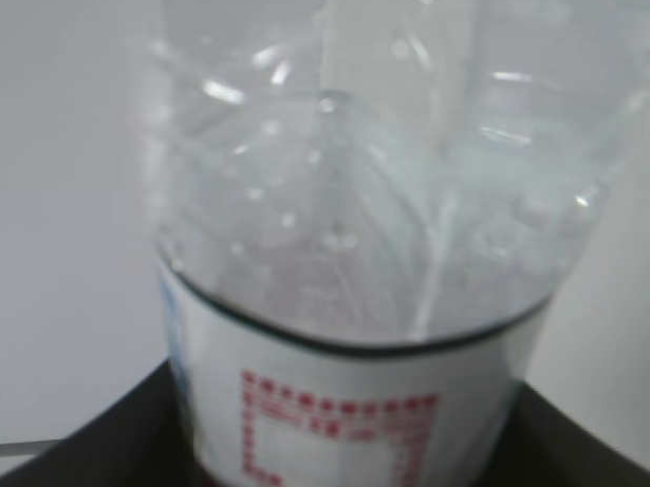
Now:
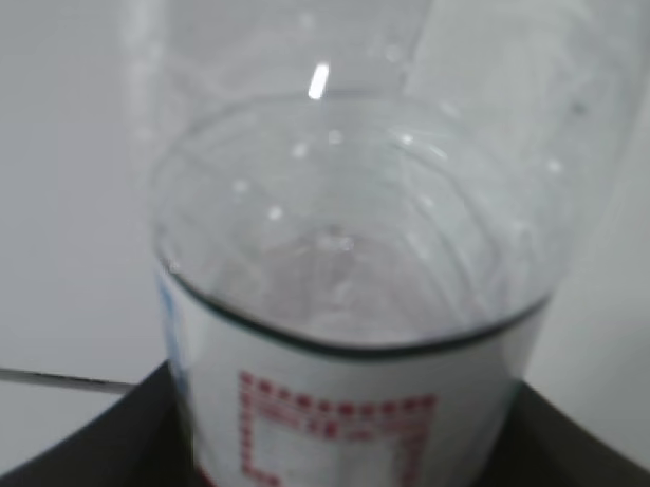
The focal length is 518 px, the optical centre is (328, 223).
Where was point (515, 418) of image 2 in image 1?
on the gripper
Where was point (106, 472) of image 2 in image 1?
on the gripper
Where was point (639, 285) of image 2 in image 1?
out of view
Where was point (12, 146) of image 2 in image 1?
[63, 200]
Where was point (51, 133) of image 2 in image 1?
[95, 180]
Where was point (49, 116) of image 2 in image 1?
[90, 165]
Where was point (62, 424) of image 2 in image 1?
hidden
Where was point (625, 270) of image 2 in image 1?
out of view
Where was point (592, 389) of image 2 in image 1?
out of view
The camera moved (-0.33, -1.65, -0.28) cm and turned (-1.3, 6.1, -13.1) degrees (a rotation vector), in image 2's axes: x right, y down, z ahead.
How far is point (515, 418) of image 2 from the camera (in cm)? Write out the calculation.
In image 1: it moves with the camera, so can't triangulate
Estimated depth ≈ 8.5 cm
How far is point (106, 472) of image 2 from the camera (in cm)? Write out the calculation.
In image 1: it moves with the camera, so can't triangulate
Estimated depth ≈ 6.8 cm
